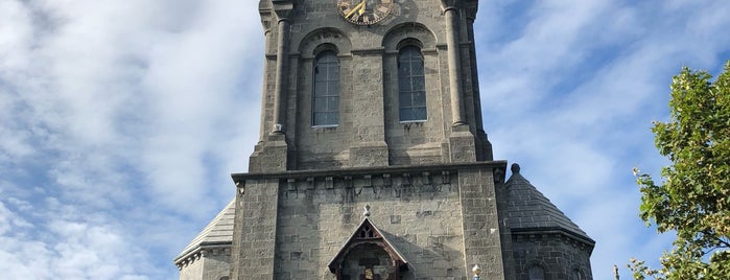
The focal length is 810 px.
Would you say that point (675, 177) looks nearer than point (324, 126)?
Yes

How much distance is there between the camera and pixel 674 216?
19.9 meters

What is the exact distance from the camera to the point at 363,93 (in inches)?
1129

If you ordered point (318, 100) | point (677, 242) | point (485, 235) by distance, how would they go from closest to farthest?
point (677, 242) → point (485, 235) → point (318, 100)

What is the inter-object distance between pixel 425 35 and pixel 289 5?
520 centimetres

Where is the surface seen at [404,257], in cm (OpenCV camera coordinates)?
(120, 357, 2462)

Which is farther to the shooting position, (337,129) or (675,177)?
(337,129)

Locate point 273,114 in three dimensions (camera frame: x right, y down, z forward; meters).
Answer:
(-3.22, -0.90, 28.42)

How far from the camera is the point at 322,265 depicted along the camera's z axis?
2480 cm

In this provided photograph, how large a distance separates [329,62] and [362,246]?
8.22 metres

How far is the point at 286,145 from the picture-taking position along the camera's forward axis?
89.2 feet

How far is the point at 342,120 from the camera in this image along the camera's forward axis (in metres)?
28.3

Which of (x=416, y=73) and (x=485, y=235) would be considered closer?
(x=485, y=235)

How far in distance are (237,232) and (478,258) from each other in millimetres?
7632

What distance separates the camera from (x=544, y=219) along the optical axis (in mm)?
28547

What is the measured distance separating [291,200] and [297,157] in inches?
72.2

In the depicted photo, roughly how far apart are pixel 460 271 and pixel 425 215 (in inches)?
84.1

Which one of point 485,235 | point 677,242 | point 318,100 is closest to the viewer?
point 677,242

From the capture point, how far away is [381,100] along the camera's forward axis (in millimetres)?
28422

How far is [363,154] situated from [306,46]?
5.52m

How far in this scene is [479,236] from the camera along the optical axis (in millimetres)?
24641

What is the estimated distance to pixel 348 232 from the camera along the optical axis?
83.0 feet

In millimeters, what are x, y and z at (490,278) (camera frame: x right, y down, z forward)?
(3685, 4069, 23859)
